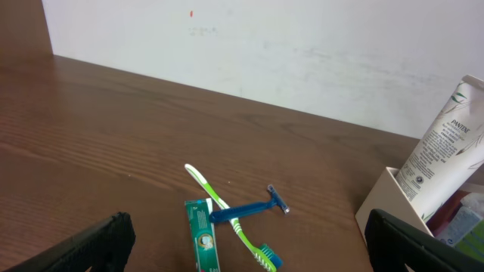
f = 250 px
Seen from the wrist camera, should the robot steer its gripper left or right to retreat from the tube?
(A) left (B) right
A
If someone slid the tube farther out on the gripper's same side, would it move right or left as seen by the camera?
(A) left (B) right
B
